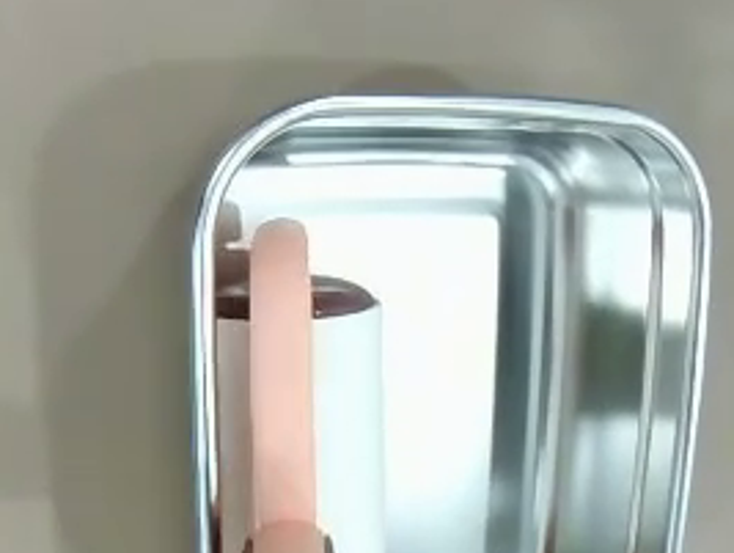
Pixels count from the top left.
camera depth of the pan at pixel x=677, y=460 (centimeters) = 25
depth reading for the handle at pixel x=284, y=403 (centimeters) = 18
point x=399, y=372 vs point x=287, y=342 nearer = point x=287, y=342
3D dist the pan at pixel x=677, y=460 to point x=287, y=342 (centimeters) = 12
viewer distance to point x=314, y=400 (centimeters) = 21
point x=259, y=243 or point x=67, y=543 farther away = point x=67, y=543
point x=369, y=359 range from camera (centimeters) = 22
